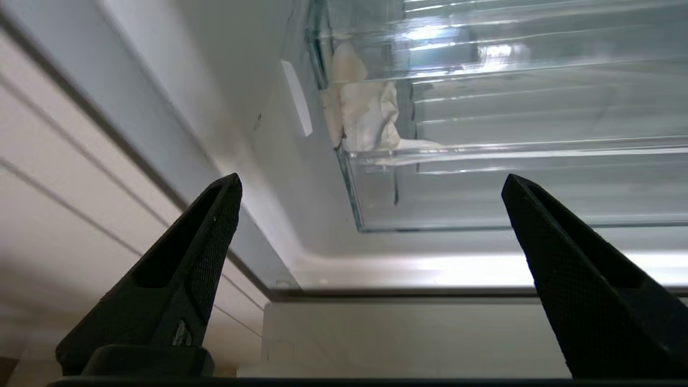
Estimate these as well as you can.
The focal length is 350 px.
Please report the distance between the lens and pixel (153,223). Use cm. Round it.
Roughly 27 cm.
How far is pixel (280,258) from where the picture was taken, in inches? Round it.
Looks like 13 in.
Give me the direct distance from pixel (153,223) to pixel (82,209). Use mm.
They're about 56 mm apart.
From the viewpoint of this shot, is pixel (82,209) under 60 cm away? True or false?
True.
